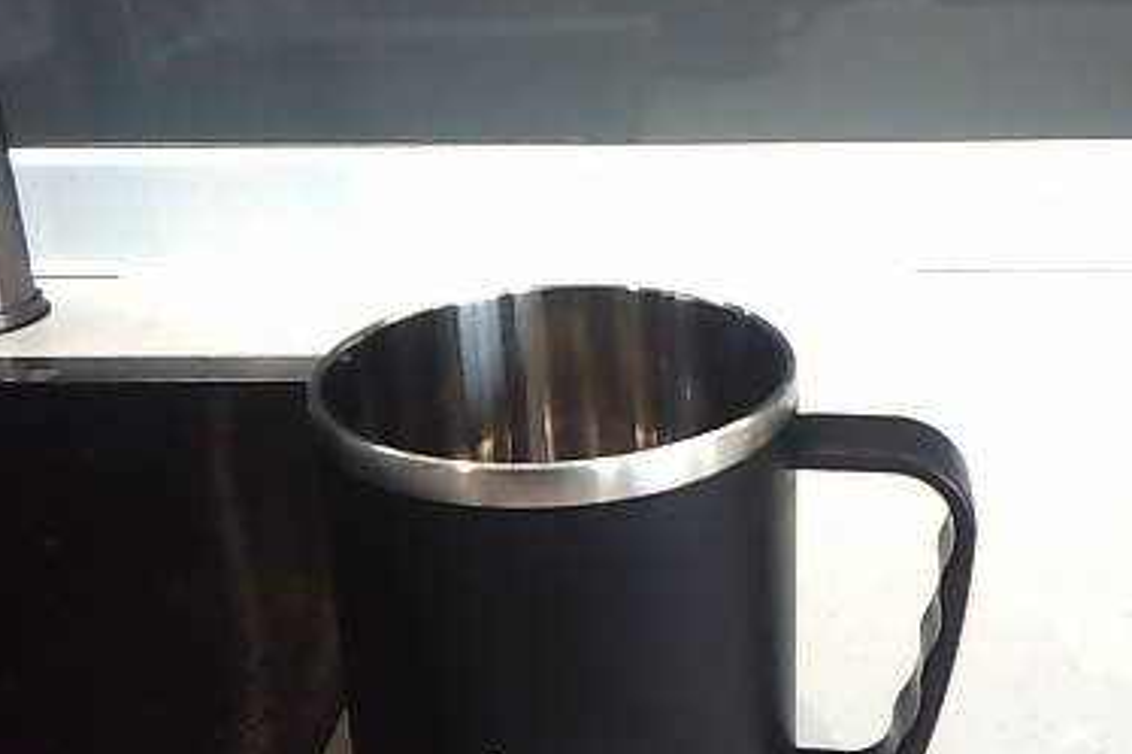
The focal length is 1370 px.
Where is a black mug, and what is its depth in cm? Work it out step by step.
Position in the image: (591, 637)
Edges: (347, 659), (966, 579)
Apparent size = sqrt((966 - 347)^2 + (659 - 579)^2) = 624 px
Actual size ≈ 10.5 cm
Depth = focal length * actual size / apparent size = 1370 * 10.5 / 624 = 23.1 cm
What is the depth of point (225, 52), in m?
0.611
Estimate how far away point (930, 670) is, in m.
0.246
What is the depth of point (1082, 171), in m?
0.604
